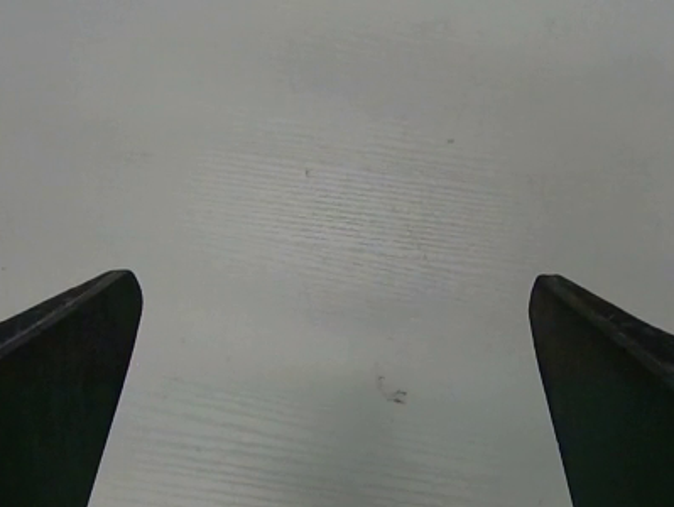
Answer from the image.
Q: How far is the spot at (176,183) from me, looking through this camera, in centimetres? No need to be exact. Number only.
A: 33
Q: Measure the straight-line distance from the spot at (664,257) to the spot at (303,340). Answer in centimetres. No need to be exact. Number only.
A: 18
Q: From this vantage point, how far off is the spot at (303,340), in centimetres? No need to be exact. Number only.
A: 33
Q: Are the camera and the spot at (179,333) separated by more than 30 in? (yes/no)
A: No
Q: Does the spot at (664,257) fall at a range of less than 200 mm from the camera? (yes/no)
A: No
